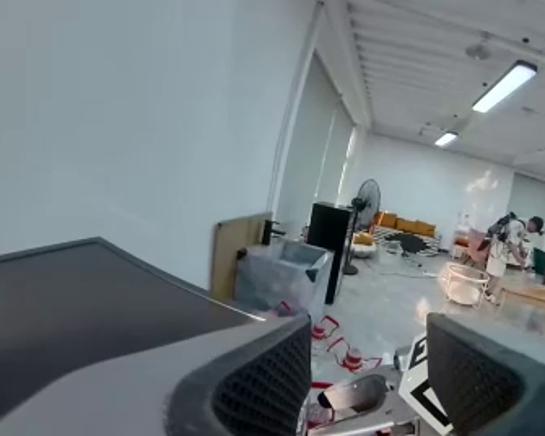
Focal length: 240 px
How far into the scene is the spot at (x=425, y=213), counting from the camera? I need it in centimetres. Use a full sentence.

The depth of the spot at (x=425, y=213) is 423.7 cm.

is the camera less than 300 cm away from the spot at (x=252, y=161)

yes

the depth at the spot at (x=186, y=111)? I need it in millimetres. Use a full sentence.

Measured from the camera, the spot at (x=186, y=111) is 991 mm away.

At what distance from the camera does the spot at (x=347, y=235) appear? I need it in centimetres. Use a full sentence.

From the lens, the spot at (x=347, y=235) is about 244.3 cm away.

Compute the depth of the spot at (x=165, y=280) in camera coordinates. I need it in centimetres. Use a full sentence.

In this image, the depth of the spot at (x=165, y=280) is roughly 43.5 cm.

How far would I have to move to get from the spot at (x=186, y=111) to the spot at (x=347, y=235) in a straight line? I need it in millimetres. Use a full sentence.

The distance from the spot at (x=186, y=111) to the spot at (x=347, y=235) is 1928 mm.

